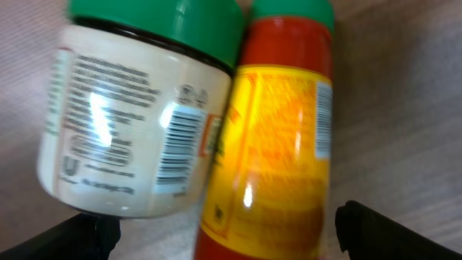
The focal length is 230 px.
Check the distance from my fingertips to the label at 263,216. 1.6 cm.
